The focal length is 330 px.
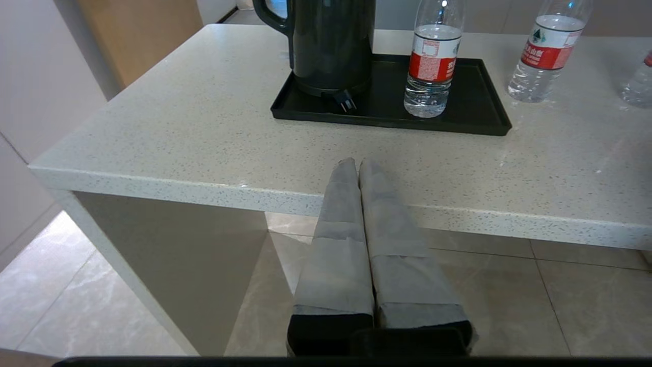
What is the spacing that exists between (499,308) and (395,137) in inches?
38.80

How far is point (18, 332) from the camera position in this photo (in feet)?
3.762

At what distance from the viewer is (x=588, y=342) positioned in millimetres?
1063

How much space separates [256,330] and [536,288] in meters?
1.025

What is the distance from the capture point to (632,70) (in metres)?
0.616

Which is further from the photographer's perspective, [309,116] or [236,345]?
[236,345]

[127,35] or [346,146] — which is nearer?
[346,146]

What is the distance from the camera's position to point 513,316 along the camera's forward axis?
1.132 metres

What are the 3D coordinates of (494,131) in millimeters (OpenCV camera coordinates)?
(244, -84, 467)

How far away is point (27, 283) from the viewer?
1.280 metres

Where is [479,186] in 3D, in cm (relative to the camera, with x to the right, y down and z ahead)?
(18.9, -0.4, 39.7)

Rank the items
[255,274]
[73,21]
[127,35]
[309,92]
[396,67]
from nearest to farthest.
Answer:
[309,92] < [396,67] < [255,274] < [73,21] < [127,35]

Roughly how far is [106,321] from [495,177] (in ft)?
4.362

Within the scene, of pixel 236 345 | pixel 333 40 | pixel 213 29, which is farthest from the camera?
pixel 236 345

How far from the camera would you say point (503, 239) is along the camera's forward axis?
4.438 ft

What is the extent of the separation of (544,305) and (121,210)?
1327mm

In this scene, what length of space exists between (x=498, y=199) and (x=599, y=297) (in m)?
1.173

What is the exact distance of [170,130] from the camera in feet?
1.633

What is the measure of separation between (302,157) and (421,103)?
197 mm

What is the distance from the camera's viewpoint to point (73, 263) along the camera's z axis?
1.338 meters

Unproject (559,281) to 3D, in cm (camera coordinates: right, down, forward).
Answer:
(88.2, 33.9, 121.7)

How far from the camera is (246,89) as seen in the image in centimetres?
58.8

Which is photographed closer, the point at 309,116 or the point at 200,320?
the point at 309,116
